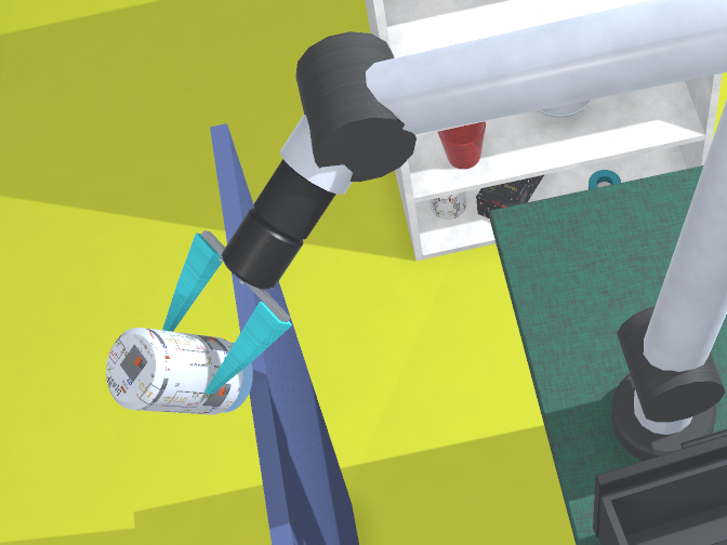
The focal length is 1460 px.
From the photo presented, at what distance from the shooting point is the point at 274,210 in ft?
4.233

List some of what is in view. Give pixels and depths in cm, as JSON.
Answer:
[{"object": "jar", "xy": [172, 372], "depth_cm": 130.8}]

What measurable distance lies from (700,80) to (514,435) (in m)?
0.726

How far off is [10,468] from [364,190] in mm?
879

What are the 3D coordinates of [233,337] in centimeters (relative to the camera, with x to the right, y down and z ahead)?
(-25.2, 12.7, 282.3)

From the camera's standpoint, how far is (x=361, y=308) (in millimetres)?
2823

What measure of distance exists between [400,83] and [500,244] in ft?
2.103

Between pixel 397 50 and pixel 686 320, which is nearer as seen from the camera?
pixel 686 320

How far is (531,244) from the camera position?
6.016 feet

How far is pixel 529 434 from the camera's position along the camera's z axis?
2647mm

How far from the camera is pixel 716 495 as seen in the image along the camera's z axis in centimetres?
157.7

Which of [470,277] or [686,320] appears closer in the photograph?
[686,320]

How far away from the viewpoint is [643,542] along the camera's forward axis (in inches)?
62.93

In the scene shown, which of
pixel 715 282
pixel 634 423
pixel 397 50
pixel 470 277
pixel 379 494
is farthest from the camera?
pixel 470 277

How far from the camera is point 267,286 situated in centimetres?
131.9

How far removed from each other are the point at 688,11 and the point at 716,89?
150.3cm

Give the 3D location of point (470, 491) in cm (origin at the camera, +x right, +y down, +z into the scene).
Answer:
(19.0, 39.2, 260.3)

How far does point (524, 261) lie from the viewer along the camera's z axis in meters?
1.823
